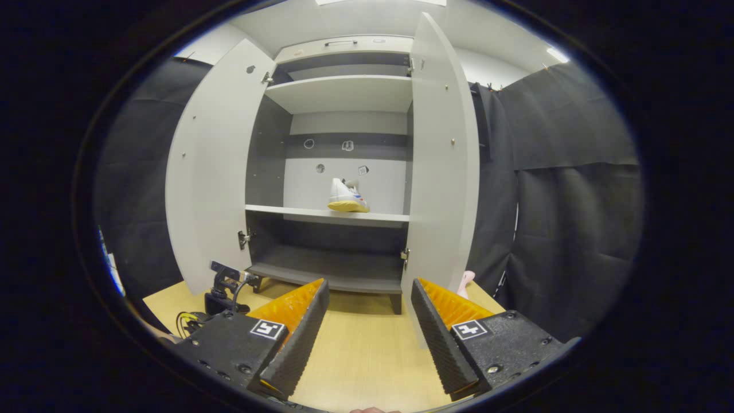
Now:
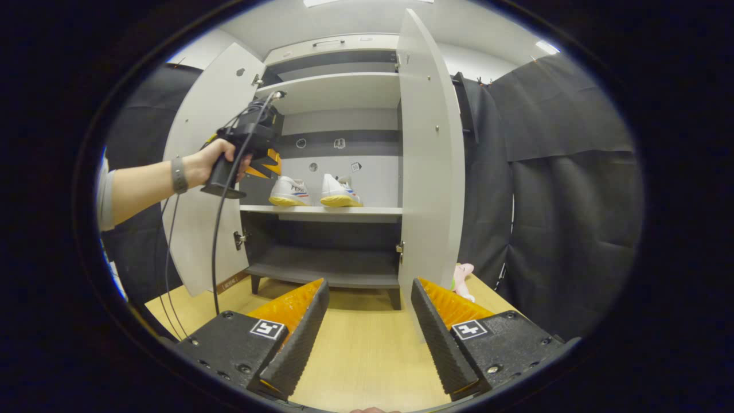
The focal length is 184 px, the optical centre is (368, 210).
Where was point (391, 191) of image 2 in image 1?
[398, 197]
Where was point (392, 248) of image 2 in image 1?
[396, 253]
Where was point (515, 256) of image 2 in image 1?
[515, 264]
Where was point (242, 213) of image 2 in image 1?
[247, 213]
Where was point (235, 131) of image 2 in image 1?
moved
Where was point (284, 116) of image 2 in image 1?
[293, 115]
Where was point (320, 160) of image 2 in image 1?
[327, 162]
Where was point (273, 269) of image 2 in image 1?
[275, 269]
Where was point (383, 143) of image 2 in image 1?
[392, 147]
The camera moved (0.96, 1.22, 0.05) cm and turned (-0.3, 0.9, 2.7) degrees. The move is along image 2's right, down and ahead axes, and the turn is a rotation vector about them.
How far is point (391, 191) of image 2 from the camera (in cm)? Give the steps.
Match in image 1: (398, 197)
Lens distortion: small
With the camera's turn undone = (398, 197) rotated by (0.3, -0.9, -2.7) degrees = (394, 195)
Shift in y = 195 - 191 = 4 px, too small to triangulate
Depth by eye ≈ 69.9 cm
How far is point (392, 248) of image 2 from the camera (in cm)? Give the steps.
Match in image 1: (396, 253)
Lens distortion: small
With the camera's turn undone = (396, 253) rotated by (0.3, -0.9, -2.7) degrees = (395, 251)
Shift in x = 395 - 392 = 3 px, too small to triangulate
Depth by eye ≈ 65.9 cm
